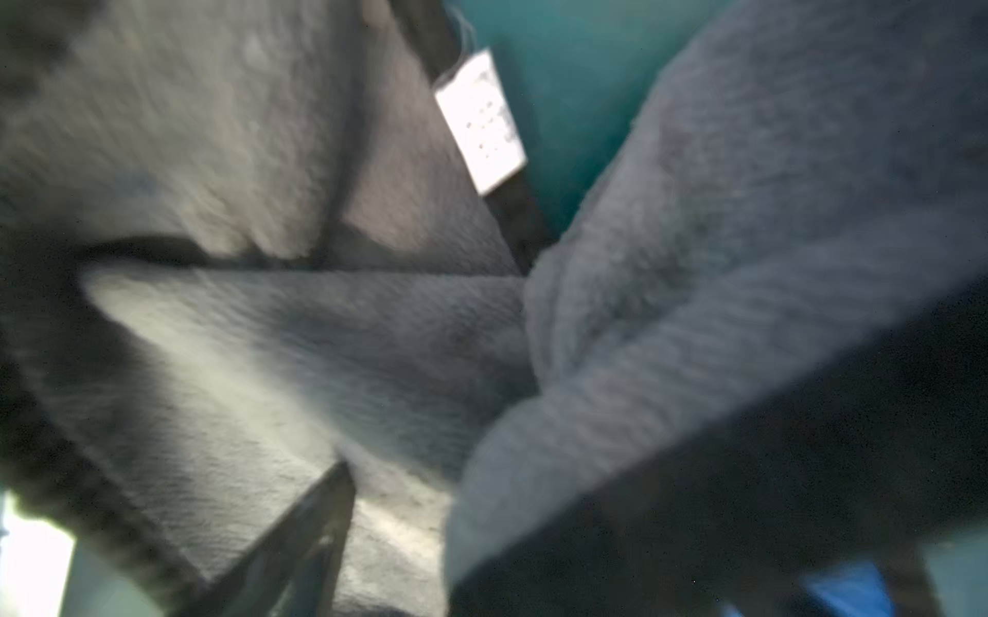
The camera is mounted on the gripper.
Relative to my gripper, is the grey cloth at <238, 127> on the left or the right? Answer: left
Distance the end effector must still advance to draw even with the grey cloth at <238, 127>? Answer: around 0.010 metres
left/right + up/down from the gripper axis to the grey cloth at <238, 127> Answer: left: 0.050 metres and up: 0.084 metres
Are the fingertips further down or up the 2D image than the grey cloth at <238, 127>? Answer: down
